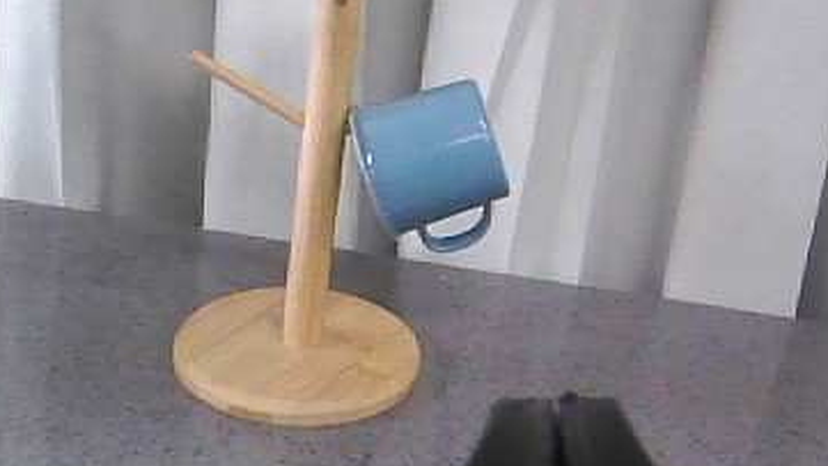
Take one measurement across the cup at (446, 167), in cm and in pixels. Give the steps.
True size ≈ 6.7 cm
Edges: (369, 190), (499, 152)
Size in the image = √((499 − 369)² + (190 − 152)²) = 135 px
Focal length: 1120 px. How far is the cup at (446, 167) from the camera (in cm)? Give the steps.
Distance = focal length × true size ÷ size in the image = 1120 × 6.7 ÷ 135 = 55.6 cm
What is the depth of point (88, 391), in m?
0.560
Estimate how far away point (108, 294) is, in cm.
65.1
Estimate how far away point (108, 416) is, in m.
0.545
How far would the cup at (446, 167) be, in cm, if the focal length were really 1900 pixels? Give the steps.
Distance = focal length × true size ÷ size in the image = 1900 × 6.7 ÷ 135 = 94.3 cm
